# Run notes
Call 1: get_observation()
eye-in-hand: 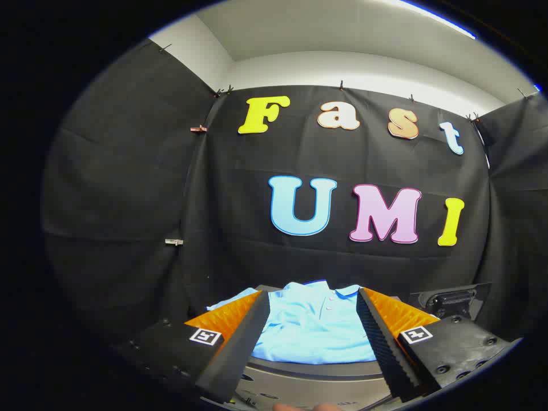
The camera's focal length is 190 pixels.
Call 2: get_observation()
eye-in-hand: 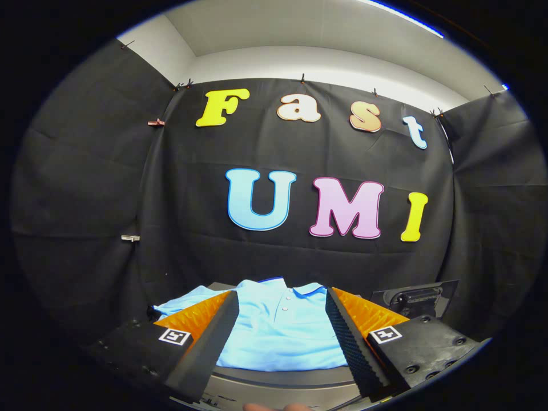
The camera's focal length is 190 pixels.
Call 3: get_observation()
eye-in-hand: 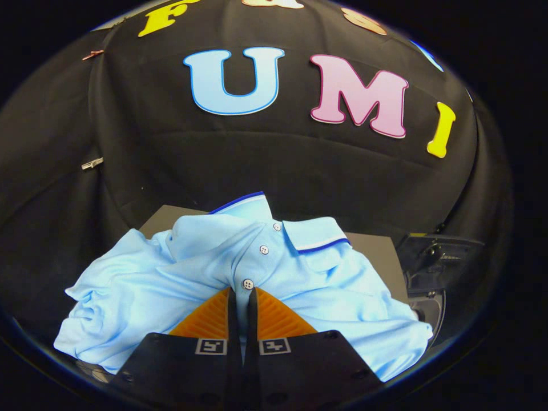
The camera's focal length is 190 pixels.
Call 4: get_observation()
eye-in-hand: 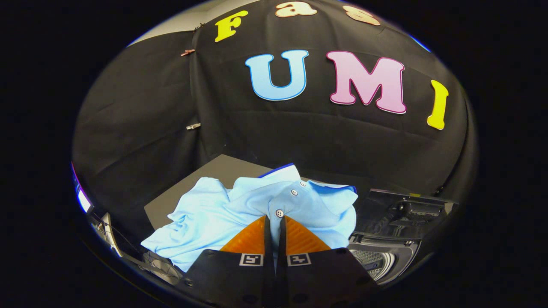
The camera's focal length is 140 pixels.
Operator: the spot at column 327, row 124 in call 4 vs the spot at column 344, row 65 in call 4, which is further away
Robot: the spot at column 327, row 124 in call 4
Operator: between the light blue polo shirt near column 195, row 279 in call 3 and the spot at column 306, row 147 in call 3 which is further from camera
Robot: the spot at column 306, row 147 in call 3
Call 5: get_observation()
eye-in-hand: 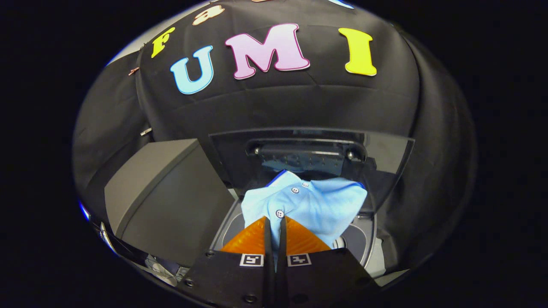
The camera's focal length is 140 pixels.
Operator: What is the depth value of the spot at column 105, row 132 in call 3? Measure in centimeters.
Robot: 48.0 cm
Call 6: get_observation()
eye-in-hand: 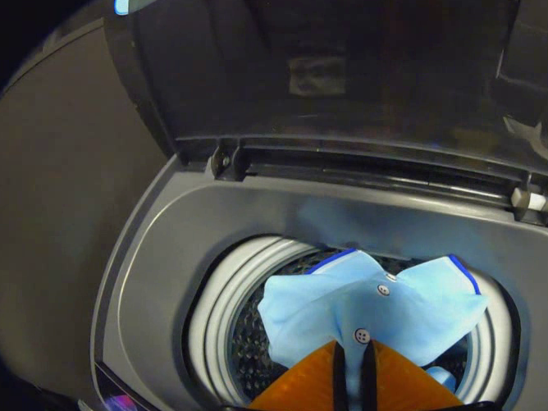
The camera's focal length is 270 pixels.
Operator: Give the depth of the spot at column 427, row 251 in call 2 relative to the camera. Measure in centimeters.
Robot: 81.4 cm
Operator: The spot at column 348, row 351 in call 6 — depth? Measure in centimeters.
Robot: 11.7 cm
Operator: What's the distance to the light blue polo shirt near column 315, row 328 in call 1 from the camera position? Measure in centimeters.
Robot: 21.5 cm
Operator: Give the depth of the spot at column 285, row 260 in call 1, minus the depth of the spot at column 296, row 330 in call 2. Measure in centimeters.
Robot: 67.0 cm
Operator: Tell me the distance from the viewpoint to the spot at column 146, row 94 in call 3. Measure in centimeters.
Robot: 44.6 cm
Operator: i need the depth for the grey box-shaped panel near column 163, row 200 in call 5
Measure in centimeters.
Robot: 18.7 cm
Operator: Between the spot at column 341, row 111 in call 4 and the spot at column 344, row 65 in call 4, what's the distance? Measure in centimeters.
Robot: 26.0 cm
